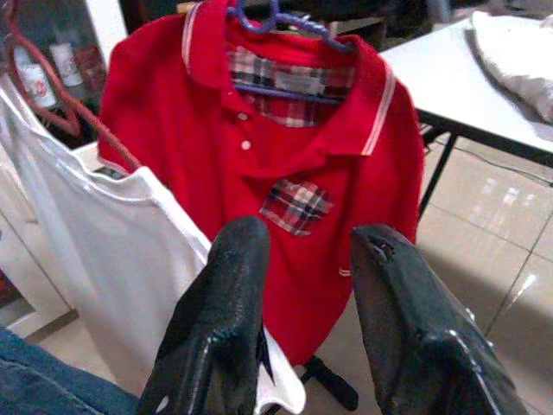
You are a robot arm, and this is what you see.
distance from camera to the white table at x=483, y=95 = 49.2 cm
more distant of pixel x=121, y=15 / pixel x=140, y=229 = pixel x=121, y=15
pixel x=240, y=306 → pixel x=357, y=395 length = 93.1 cm
